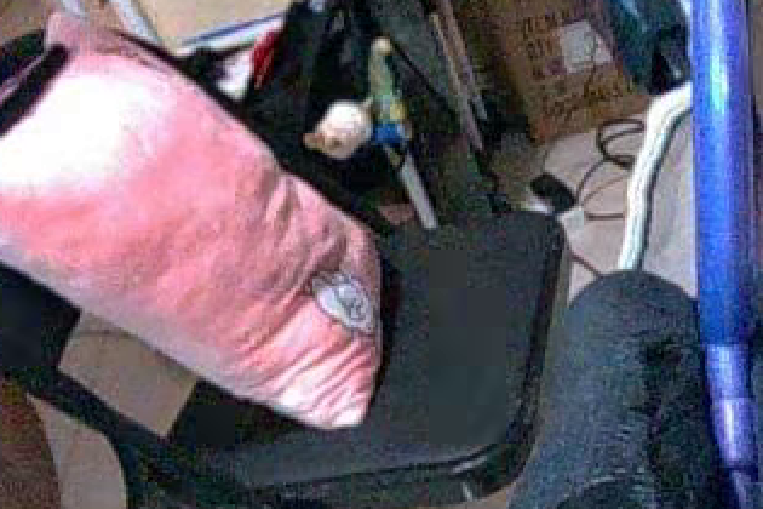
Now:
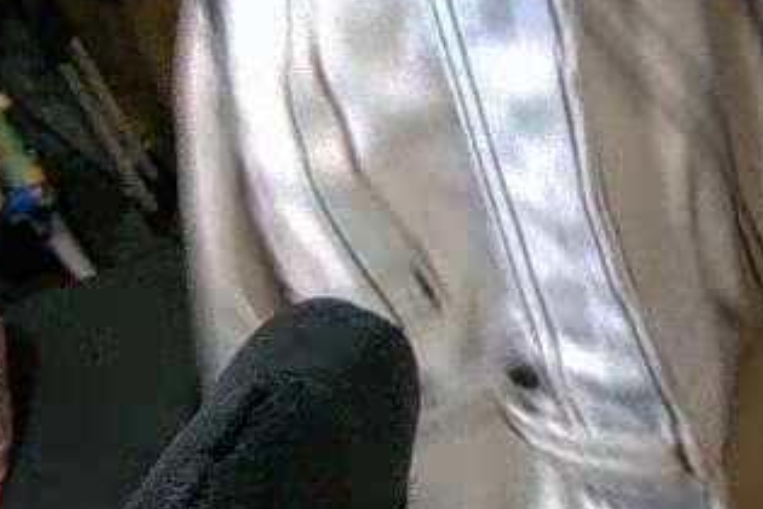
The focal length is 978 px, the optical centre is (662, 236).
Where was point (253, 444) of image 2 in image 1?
on the gripper
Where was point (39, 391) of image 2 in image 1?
[402, 322]
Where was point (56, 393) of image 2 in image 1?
[414, 328]
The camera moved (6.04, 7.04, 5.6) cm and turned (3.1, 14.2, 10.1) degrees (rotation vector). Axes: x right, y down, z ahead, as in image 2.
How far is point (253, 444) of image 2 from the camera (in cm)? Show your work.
In image 1: it moves with the camera, so can't triangulate
Depth by eye ≈ 7.0 cm
